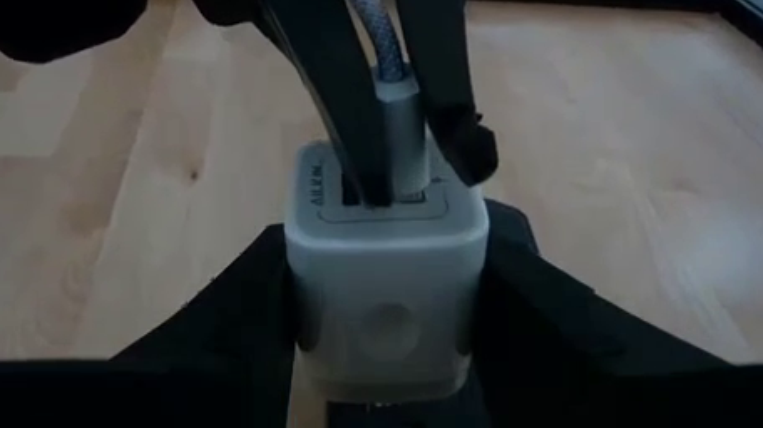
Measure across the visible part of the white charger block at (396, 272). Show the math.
Real size: about 2.8 cm
Opposite edges: (293, 272), (481, 272)
Size in pixels = 481 - 293 = 188 px
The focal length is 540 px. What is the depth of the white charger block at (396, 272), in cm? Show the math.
Depth = focal length * real size / size in pixels = 540 * 2.8 / 188 = 8.0 cm
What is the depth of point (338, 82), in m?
0.082
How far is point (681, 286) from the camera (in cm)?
23.7
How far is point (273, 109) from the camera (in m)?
0.297
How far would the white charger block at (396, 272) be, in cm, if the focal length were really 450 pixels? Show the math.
Depth = focal length * real size / size in pixels = 450 * 2.8 / 188 = 6.7 cm
